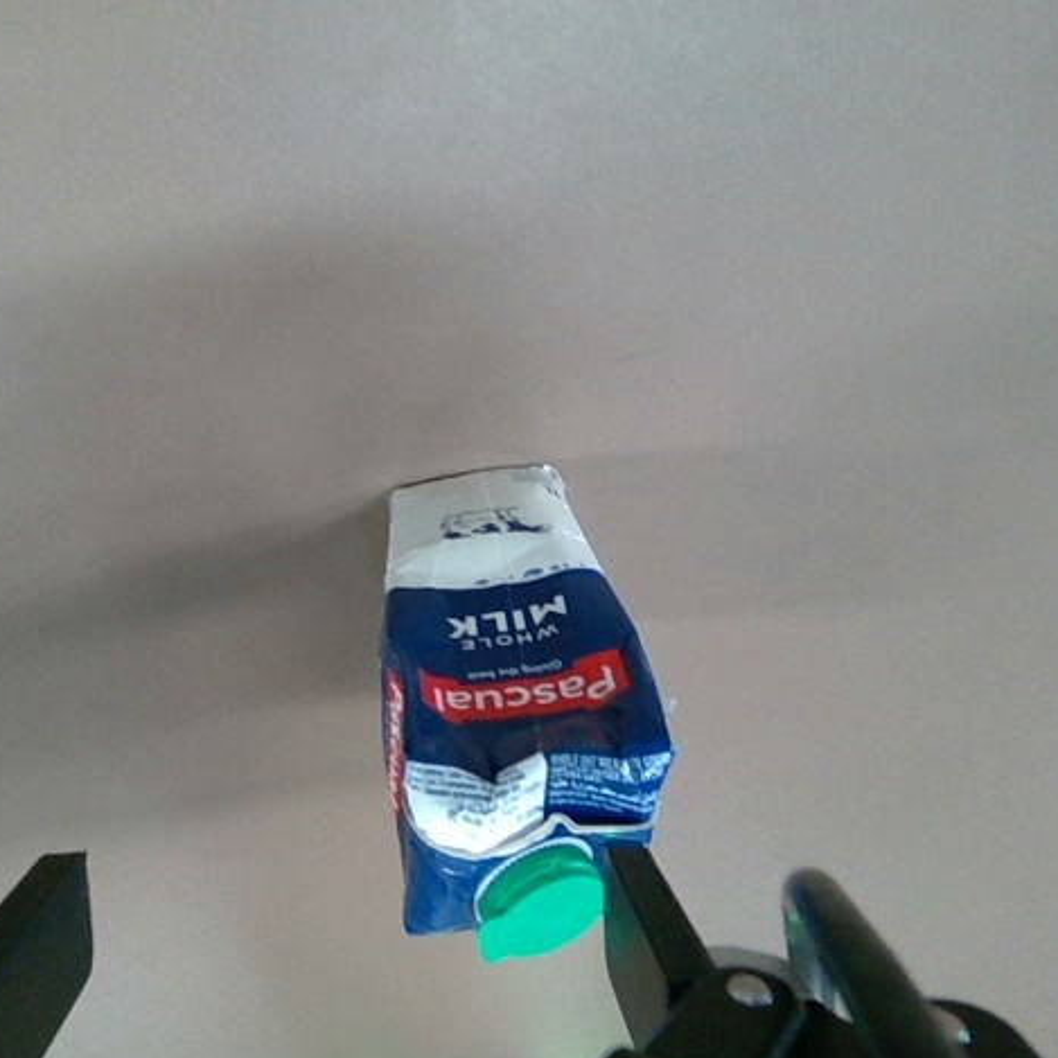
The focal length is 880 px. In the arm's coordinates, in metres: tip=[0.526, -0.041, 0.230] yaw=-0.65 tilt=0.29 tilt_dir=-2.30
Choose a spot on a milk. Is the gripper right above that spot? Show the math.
Milk: pixel (517, 723)
Going straight down, the gripper lands at: (385, 471)
Error right in the picture ≈ 0.038 m
Error up in the picture ≈ -0.007 m
Picture right, in the arm's axes = (cos(yaw), sin(yaw)) = (cos(-0.65), sin(-0.65)) = (0.796, -0.605)
Picture up, in the arm's axes = (-sin(yaw), cos(yaw)) = (0.605, 0.796)
Move = error right · picture right + error up · picture up = 0.038 · (0.796, -0.605) + (-0.007) · (0.605, 0.796) = (0.026, -0.029) m
New position = tip + move = (0.526, -0.041) + (0.026, -0.029) = (0.552, -0.070) m
Length of the move = √(0.026² + (-0.029)²) = 0.039 m
Lined up (within 0.02 m)? 0.039 ≥ 0.02, so no
